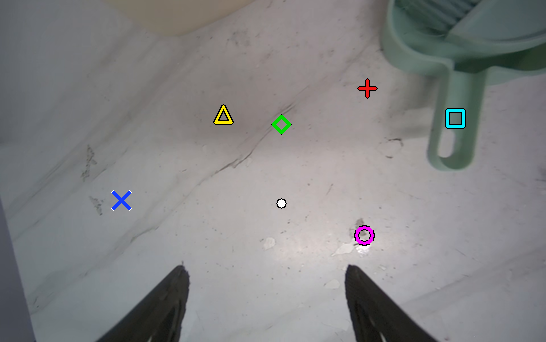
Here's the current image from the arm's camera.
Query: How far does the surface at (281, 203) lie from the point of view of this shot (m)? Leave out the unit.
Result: 0.221
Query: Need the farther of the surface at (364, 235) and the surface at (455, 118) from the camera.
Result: surface at (364, 235)
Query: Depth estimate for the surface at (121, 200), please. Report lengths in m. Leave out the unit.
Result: 0.257
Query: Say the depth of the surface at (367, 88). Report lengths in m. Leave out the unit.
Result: 0.195
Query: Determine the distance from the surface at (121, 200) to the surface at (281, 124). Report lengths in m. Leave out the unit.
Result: 0.231
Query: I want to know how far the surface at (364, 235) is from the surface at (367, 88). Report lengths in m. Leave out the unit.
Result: 0.144
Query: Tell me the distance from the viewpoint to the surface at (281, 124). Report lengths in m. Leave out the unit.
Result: 0.212
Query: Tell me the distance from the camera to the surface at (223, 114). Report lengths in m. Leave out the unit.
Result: 0.222
